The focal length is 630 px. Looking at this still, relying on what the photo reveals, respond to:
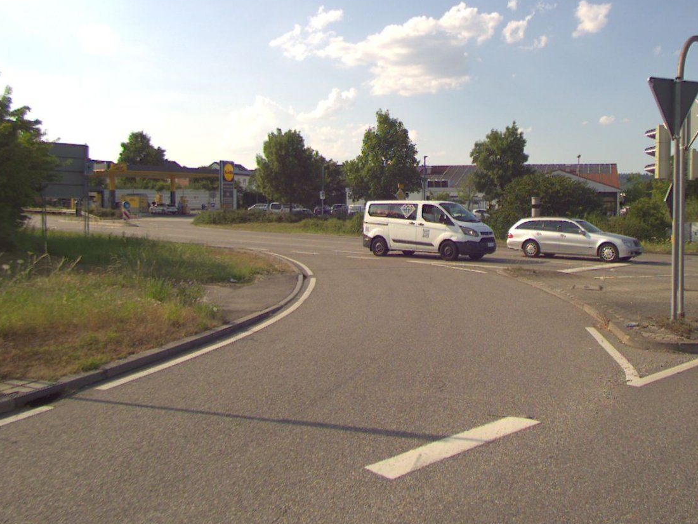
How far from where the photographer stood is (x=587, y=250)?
2163cm

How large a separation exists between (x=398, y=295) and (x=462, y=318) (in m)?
2.93

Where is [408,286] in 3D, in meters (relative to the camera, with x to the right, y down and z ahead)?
(1.29, 0.50, 13.30)

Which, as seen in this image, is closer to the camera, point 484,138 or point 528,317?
point 528,317

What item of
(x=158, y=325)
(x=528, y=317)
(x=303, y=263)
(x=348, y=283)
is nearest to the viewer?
(x=158, y=325)

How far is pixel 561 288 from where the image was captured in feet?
41.2

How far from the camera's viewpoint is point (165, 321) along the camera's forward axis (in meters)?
8.10

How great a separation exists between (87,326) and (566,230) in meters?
18.1

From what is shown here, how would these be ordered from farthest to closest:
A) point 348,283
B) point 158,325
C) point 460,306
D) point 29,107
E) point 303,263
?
point 29,107 → point 303,263 → point 348,283 → point 460,306 → point 158,325

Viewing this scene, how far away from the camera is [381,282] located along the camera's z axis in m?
14.3

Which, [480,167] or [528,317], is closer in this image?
[528,317]

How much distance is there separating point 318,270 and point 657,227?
85.1ft

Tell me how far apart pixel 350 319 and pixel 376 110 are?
45792mm

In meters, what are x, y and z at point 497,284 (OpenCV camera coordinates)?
(3.25, 0.46, 13.64)

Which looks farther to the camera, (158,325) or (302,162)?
(302,162)

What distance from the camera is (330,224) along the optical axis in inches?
1888

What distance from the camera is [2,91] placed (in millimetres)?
20637

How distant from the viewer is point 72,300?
8.63m

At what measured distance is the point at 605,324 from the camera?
27.7 feet

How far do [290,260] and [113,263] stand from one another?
16.6ft

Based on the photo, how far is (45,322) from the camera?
25.8 feet

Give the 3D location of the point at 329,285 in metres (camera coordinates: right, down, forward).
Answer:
(-0.41, 0.48, 13.90)

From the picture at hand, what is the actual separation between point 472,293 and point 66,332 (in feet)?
23.6
